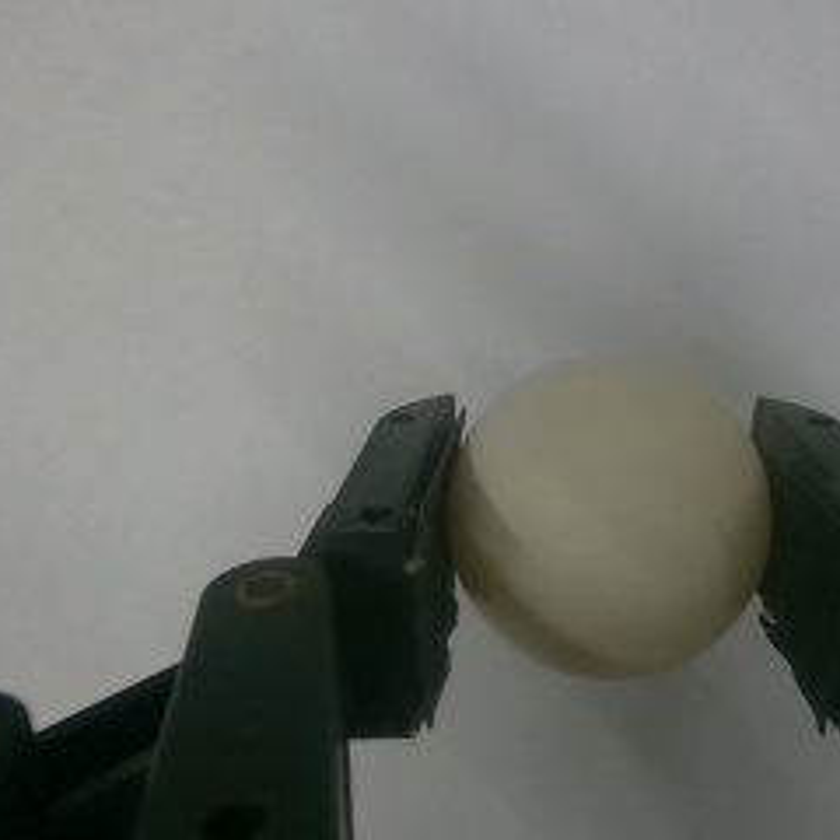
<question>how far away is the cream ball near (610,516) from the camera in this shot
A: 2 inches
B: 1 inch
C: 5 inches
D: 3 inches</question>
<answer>D: 3 inches</answer>
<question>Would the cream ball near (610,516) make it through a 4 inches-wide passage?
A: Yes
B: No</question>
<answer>A: Yes</answer>
